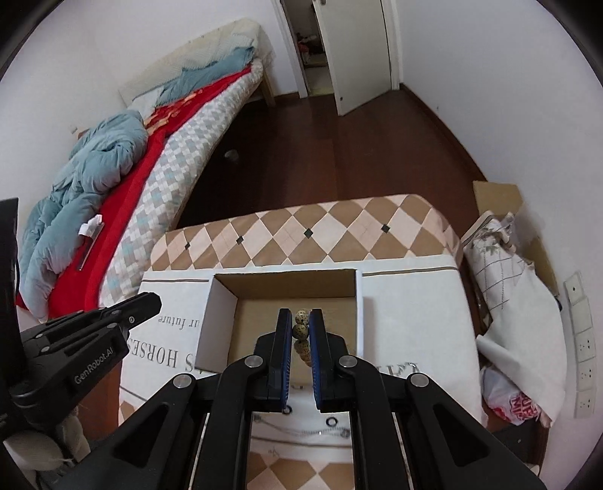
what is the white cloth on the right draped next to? it's next to the white wall, beside the table.
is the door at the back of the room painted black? no, the door at the back is white.
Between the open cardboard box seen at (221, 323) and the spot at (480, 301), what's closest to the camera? the open cardboard box seen at (221, 323)
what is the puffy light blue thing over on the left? it looks like a bunched-up blanket or comforter on the bed.
